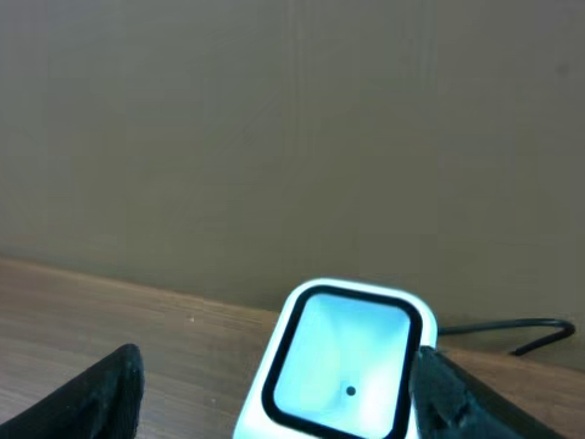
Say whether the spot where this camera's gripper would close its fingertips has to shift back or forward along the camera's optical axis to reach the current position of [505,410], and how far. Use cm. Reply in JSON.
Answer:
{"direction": "back", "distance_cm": 3.1}

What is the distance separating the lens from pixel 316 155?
30.4cm

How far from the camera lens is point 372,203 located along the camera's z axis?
1.002 ft

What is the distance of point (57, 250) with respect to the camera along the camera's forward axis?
0.470 metres

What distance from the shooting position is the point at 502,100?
24.6cm

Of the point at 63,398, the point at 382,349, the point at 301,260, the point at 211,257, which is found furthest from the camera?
the point at 211,257

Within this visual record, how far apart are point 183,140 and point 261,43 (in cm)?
11.0

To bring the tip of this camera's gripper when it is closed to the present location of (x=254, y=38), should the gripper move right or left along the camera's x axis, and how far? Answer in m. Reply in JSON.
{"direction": "left", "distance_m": 0.024}

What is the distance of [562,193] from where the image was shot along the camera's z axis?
0.256 m

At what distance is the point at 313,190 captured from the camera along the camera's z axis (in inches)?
12.53

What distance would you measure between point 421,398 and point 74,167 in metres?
0.415

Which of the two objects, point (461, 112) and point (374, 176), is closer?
point (461, 112)

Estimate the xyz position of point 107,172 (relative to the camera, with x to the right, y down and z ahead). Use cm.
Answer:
(-18.5, -4.7, 38.8)

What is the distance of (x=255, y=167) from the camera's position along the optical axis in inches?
12.90

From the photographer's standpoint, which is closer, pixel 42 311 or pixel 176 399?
pixel 176 399

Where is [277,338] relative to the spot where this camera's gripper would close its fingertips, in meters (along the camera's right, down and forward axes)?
(-0.005, 0.035, 0.135)

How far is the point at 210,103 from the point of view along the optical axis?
31.5cm

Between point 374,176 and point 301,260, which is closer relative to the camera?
point 374,176

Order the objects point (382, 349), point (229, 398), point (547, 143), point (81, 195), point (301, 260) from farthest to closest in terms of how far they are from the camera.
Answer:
point (81, 195)
point (301, 260)
point (229, 398)
point (547, 143)
point (382, 349)

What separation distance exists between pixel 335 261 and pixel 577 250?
0.169 metres

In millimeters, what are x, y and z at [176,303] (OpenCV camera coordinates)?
(-116, 83, 388)

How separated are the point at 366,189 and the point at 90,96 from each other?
0.857 feet

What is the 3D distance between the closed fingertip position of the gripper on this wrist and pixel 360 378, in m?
0.126

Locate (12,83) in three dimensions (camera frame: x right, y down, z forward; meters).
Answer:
(-0.277, -0.135, 0.377)

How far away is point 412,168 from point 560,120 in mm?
90

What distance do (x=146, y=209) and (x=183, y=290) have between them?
0.315ft

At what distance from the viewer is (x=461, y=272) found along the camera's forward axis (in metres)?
0.303
